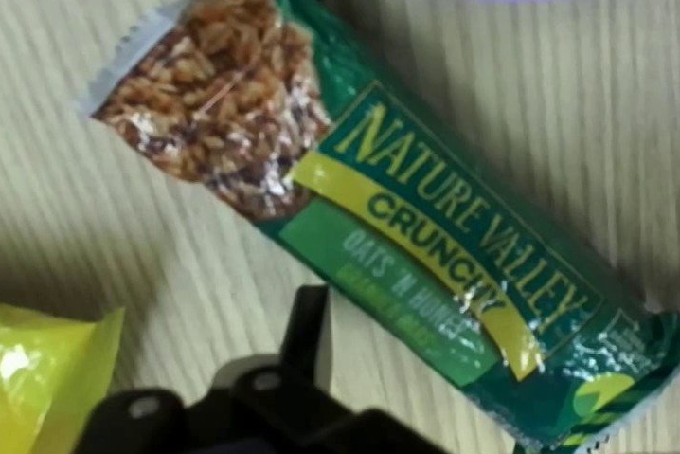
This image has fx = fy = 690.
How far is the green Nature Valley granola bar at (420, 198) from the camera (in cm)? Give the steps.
Actual size ≈ 12.7 cm
Endpoints: (167, 6), (662, 383)
Size in the image = √((662 - 167)² + (383 - 6)²) = 622 px
Distance from the camera = focal length · actual size / size in the image = 690 · 12.7 / 622 = 14.1 cm
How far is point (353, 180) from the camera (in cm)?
13.1
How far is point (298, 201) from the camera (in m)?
0.132
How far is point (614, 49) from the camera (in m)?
0.143
